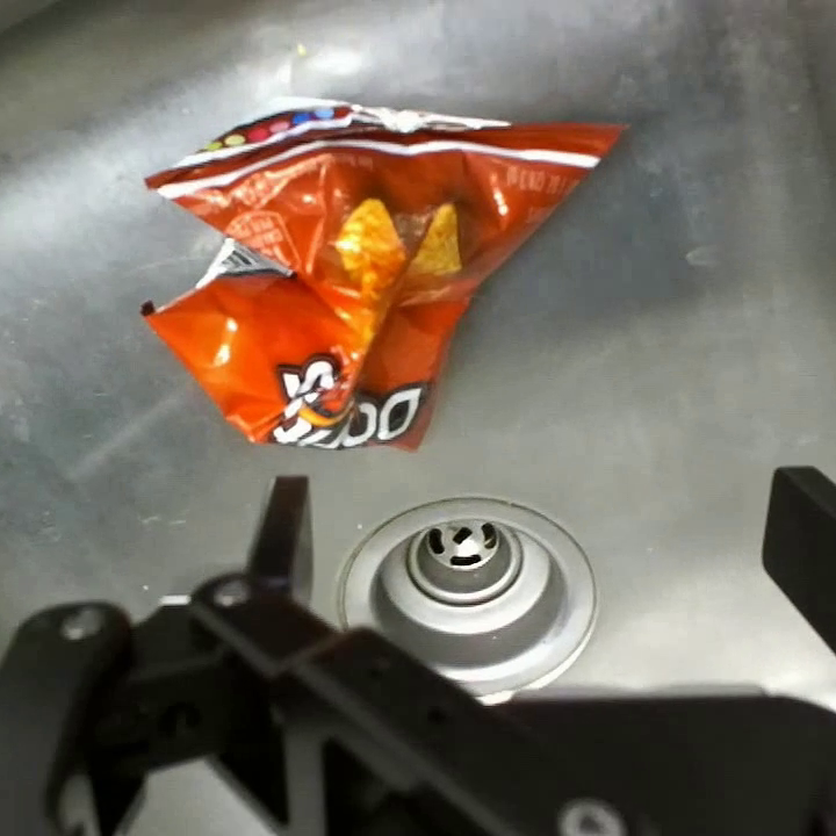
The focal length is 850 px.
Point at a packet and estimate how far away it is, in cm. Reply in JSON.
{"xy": [374, 204], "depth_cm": 22.5}
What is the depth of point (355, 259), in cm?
22.8
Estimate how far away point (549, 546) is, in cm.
36.9
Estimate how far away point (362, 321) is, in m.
0.25
